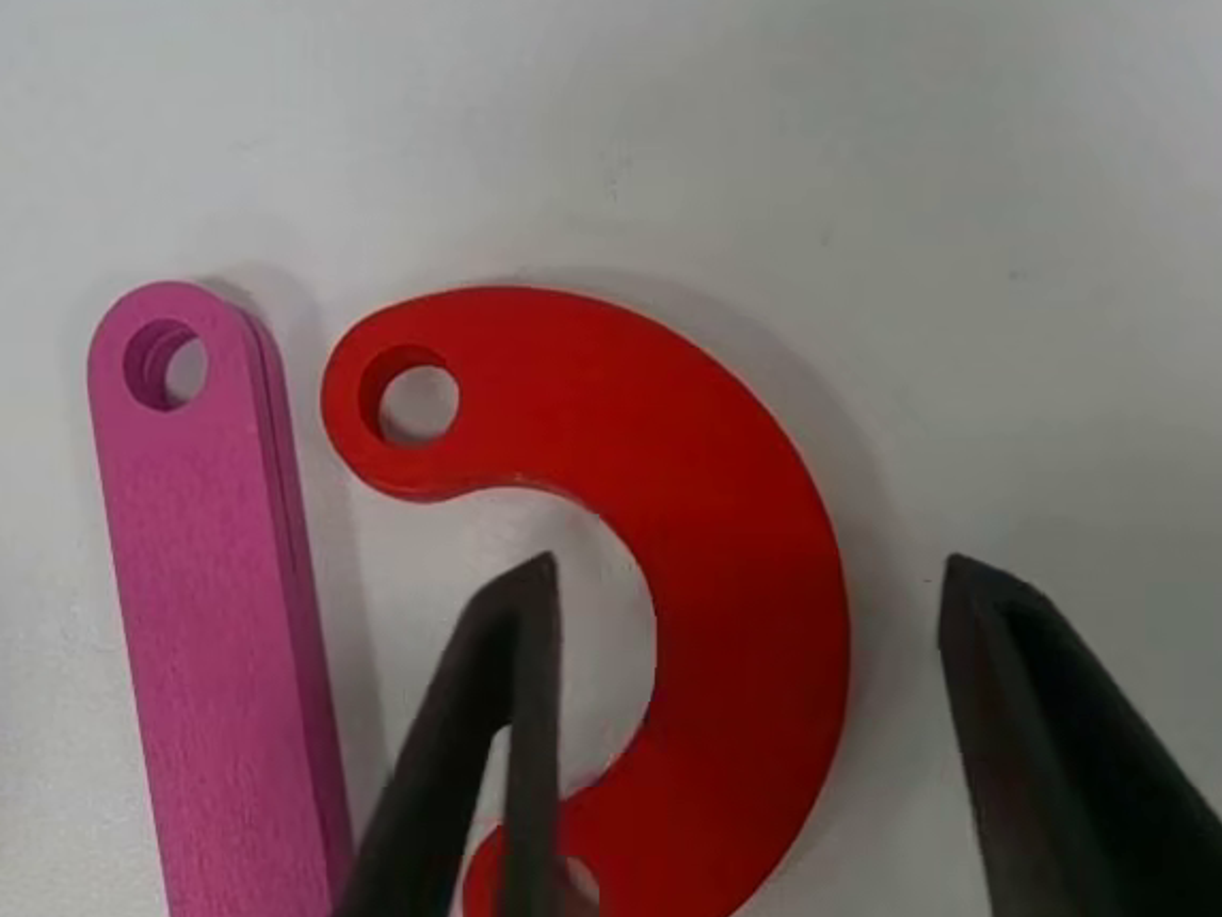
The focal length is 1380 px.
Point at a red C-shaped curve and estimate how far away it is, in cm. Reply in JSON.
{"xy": [606, 419], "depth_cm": 12.9}
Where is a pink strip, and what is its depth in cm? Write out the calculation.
Position in the image: (199, 461)
Edges: (139, 718), (329, 690)
Size in pixels = √((329 − 139)² + (718 − 690)²) = 192 px
Actual size ≈ 1.9 cm
Distance from the camera = focal length × actual size ÷ size in pixels = 1380 × 1.9 ÷ 192 = 13.7 cm
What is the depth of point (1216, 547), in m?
0.125
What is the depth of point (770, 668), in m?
0.127
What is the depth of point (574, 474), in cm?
12.9
